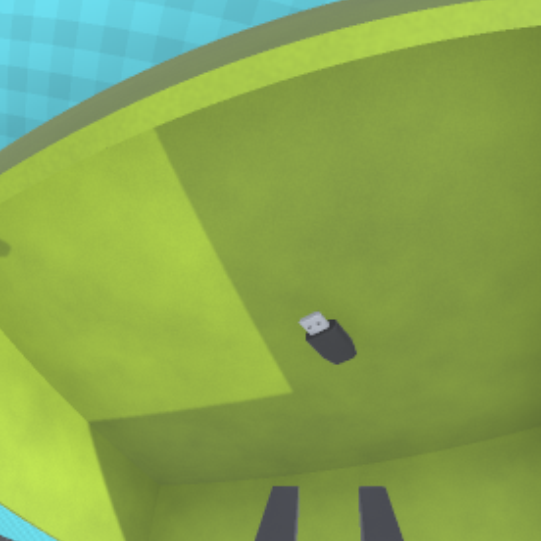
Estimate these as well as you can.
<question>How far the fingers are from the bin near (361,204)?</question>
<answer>about 3.2 inches</answer>
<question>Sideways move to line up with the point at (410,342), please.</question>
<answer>right: 1.2 inches</answer>
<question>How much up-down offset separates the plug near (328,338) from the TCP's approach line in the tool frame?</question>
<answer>up: 1.0 inches</answer>
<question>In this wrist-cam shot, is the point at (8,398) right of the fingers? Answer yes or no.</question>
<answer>no</answer>
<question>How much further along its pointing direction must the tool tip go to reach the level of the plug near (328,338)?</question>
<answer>about 2.0 inches</answer>
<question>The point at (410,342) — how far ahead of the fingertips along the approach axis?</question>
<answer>about 2.3 inches</answer>
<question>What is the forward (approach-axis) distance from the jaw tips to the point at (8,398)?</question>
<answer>about 1.7 inches</answer>
